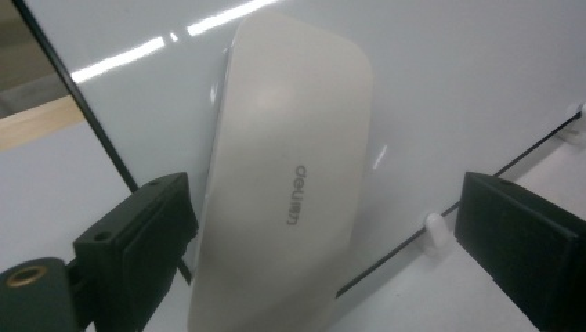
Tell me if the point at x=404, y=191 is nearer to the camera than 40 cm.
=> Yes
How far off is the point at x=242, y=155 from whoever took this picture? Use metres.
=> 0.111 m
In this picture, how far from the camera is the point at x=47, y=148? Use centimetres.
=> 28.1 cm
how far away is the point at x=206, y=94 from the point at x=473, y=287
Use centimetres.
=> 19.2 cm
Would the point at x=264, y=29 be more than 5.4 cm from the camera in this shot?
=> Yes
